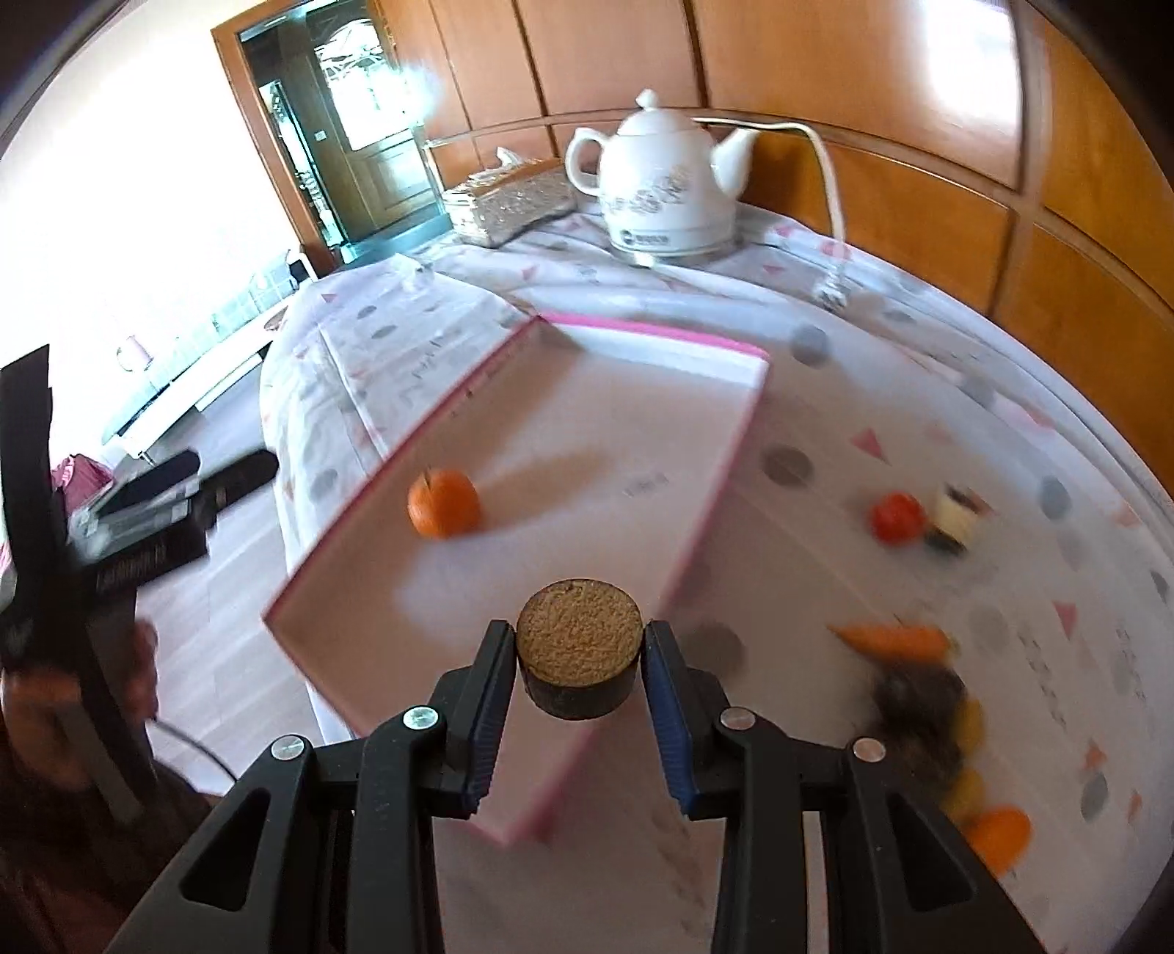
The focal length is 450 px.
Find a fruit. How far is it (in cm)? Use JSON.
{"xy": [442, 498], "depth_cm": 23.1}
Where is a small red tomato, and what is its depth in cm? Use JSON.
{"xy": [899, 518], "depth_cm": 19.1}
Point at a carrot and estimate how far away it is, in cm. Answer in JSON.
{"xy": [886, 643], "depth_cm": 16.4}
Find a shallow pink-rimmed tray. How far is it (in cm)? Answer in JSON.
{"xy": [596, 435], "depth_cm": 28.0}
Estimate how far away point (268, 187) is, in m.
1.56
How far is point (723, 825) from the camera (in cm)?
14.5
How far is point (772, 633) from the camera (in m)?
0.19
